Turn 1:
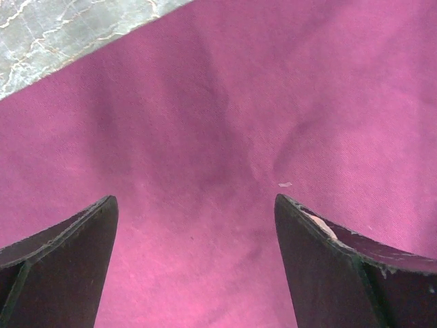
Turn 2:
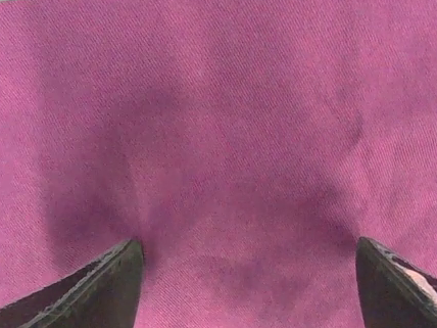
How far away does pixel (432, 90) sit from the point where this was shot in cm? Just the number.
13.7

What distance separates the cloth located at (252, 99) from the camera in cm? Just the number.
13.9

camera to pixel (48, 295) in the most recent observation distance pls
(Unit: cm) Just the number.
9.7

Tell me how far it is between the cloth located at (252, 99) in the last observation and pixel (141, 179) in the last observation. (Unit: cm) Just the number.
4.4

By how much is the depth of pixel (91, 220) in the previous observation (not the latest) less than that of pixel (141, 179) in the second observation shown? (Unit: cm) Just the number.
3.8

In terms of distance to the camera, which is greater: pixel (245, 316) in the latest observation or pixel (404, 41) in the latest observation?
pixel (245, 316) in the latest observation

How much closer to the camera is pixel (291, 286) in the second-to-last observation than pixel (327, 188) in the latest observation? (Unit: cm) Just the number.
2.0

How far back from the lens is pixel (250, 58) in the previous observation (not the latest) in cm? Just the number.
15.8

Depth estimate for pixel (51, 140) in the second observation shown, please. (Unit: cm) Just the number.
14.4

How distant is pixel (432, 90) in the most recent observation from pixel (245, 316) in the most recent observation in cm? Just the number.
10.0

